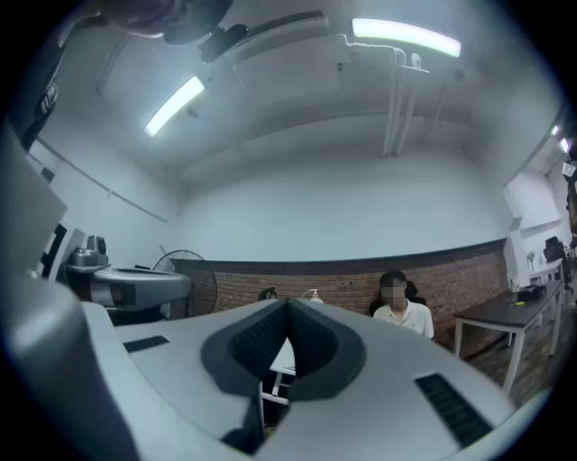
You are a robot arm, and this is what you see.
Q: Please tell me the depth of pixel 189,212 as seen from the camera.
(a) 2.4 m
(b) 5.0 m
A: a
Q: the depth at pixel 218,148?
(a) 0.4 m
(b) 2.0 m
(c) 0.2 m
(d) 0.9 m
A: b
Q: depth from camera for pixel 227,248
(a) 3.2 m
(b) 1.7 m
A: b
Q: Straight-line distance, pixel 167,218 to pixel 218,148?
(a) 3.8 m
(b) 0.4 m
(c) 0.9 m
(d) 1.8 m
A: d
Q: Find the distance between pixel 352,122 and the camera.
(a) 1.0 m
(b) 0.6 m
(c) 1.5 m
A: c
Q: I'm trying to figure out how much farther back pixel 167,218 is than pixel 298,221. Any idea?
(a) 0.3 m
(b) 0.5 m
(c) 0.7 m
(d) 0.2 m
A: c
